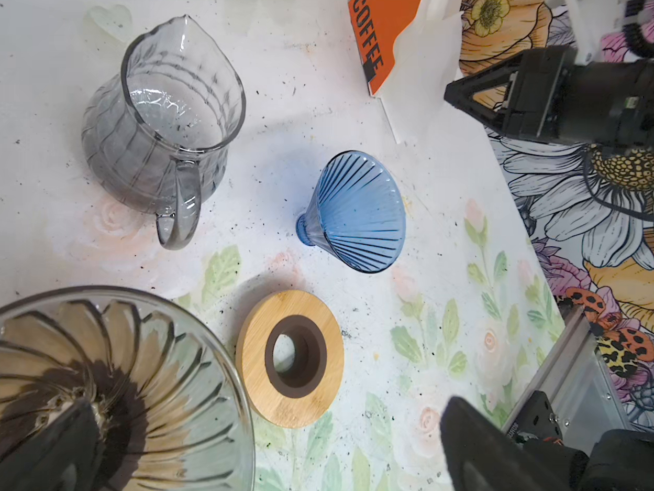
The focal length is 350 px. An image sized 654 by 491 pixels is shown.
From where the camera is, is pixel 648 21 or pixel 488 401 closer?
pixel 648 21

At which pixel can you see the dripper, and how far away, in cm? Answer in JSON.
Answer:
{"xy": [173, 363], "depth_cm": 13.0}

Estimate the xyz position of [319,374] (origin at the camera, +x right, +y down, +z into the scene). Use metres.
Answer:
(-0.009, 0.100, 0.307)

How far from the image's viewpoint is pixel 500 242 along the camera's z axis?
57.4 cm

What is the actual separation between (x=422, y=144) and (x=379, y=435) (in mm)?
338

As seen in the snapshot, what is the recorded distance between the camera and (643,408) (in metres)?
0.70

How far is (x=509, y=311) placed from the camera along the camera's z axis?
1.822ft

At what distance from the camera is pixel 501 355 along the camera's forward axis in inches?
20.62

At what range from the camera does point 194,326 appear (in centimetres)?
12.1

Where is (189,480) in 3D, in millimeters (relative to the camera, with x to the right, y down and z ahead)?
(-52, 81, 131)

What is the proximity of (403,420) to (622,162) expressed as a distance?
48.7 centimetres

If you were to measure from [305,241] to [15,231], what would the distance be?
0.763ft

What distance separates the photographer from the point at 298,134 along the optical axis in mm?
368

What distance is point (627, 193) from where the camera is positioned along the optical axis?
1.951 ft

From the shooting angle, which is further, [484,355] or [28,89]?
[484,355]

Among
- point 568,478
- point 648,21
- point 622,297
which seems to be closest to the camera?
point 648,21

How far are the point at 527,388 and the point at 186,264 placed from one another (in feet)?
1.62

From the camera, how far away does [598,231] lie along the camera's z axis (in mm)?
638
